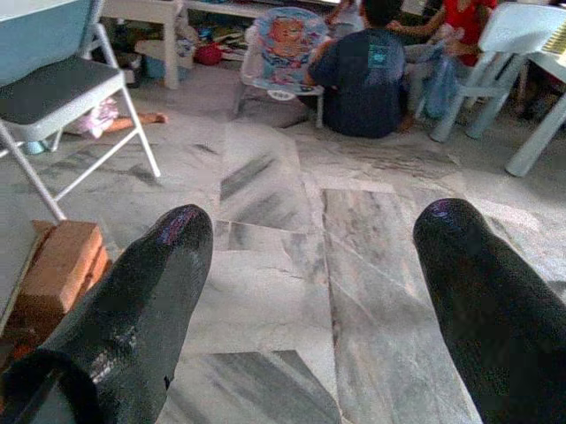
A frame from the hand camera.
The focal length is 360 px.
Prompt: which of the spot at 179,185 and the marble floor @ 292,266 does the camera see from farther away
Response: the spot at 179,185

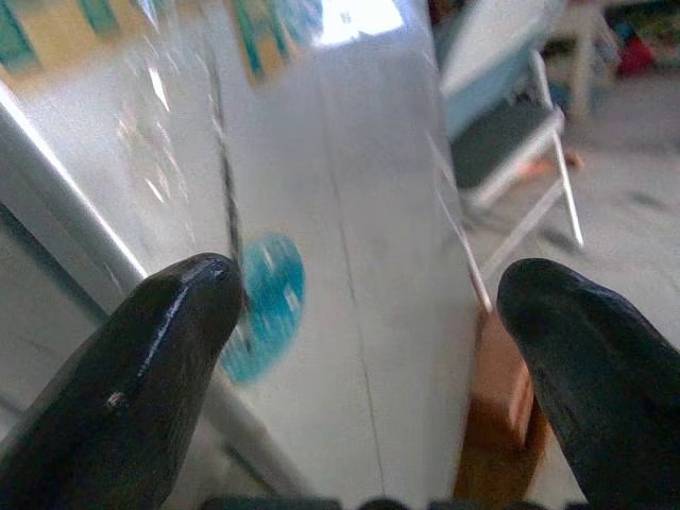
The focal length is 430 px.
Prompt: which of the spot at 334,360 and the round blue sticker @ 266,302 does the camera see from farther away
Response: the spot at 334,360

